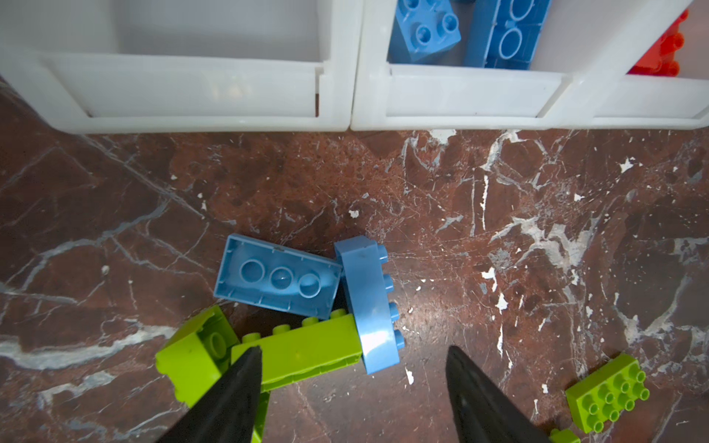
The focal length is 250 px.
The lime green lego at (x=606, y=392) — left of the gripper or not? No.
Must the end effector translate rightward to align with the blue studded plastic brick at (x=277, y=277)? No.
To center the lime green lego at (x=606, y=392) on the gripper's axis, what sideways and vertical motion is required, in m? 0.198 m right and 0.110 m down.
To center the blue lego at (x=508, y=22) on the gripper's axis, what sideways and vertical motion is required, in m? 0.084 m right and 0.116 m up.
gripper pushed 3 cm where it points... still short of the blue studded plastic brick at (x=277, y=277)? Yes.
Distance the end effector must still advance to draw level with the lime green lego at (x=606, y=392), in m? 0.052 m.
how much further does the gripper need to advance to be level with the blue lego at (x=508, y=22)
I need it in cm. 9.8 cm.
